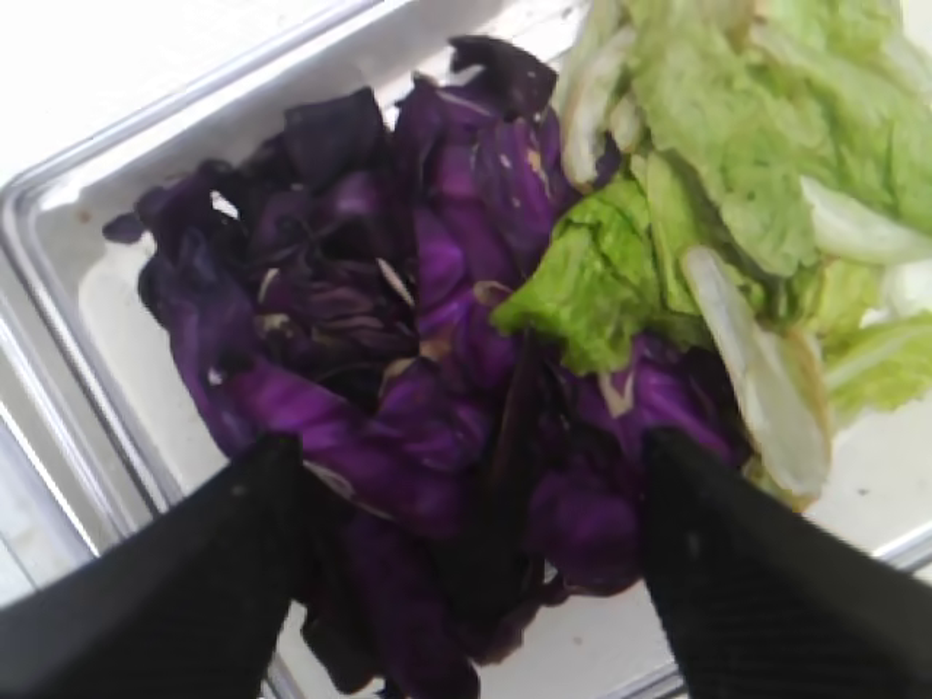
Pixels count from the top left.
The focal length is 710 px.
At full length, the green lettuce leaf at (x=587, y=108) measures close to 3.1 cm.
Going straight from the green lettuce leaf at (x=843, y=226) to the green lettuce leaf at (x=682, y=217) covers 3.8 cm.
